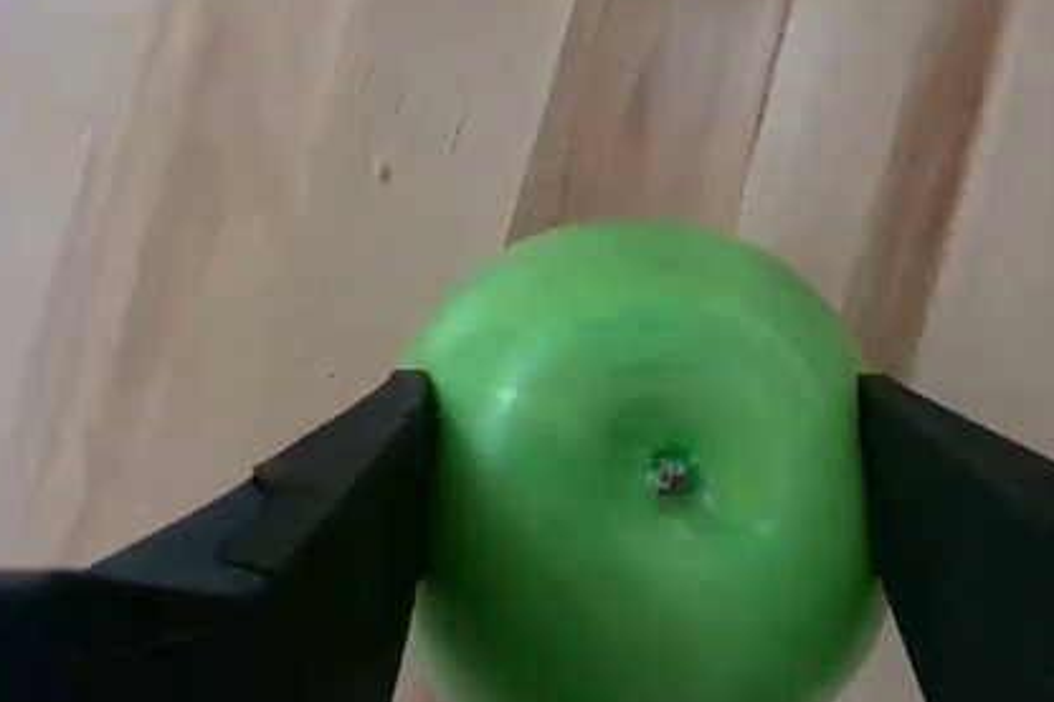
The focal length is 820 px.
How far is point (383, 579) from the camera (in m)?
0.083
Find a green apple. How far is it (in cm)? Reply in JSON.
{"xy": [642, 472], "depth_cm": 9.1}
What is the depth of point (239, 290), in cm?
16.6
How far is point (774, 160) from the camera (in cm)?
16.9
